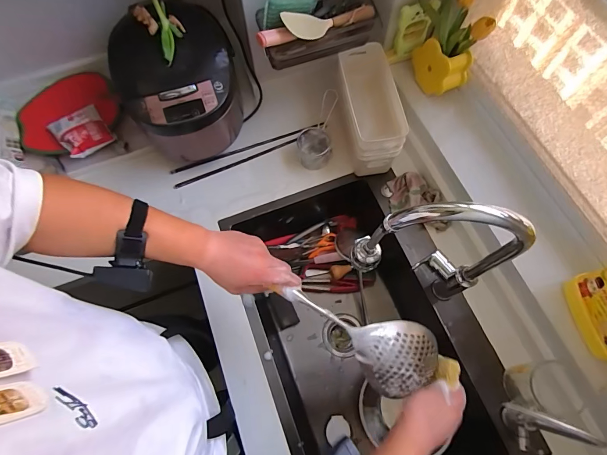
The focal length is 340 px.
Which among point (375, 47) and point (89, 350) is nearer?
point (89, 350)

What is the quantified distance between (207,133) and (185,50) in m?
0.192

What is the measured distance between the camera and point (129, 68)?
87.3 centimetres

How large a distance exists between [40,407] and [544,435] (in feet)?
2.655

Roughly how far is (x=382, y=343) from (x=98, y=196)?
18.06 inches

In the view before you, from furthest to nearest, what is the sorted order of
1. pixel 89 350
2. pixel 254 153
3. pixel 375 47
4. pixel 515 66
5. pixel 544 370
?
1. pixel 254 153
2. pixel 375 47
3. pixel 515 66
4. pixel 544 370
5. pixel 89 350

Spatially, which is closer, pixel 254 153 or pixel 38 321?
pixel 38 321

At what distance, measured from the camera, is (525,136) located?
715mm

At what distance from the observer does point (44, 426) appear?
24.6 centimetres

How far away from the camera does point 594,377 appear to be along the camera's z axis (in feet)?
1.941

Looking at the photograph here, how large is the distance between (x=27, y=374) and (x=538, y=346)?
792 mm

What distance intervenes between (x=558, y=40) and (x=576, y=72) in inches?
2.53

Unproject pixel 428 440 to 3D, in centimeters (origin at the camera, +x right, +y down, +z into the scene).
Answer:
(16.6, 28.3, 45.3)

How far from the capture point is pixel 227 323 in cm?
71.9

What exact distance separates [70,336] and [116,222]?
158mm

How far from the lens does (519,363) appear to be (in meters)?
0.671

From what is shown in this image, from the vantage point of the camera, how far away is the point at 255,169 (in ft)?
2.880

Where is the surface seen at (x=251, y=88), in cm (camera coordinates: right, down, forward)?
(-14.4, -38.4, 94.1)

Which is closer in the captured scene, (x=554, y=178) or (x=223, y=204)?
(x=554, y=178)

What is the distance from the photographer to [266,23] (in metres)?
0.726

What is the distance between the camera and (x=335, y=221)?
0.992m

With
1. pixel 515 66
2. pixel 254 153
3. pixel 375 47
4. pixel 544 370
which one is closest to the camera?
pixel 544 370

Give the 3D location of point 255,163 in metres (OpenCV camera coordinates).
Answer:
(-0.123, -0.165, 0.883)
